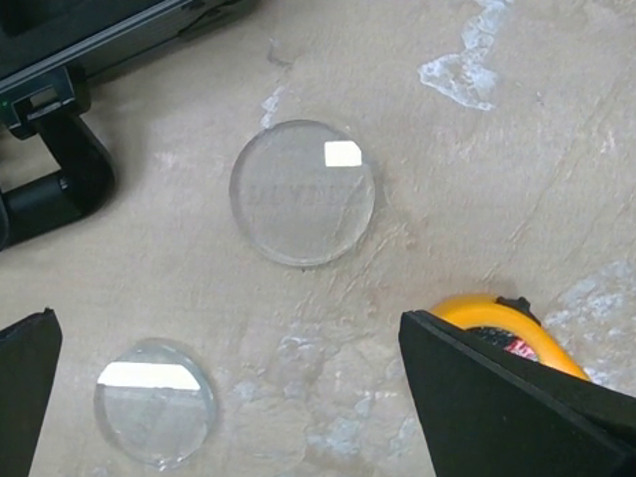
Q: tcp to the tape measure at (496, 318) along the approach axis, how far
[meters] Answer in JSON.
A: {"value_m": 0.047}
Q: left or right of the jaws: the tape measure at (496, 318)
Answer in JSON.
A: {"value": "right"}
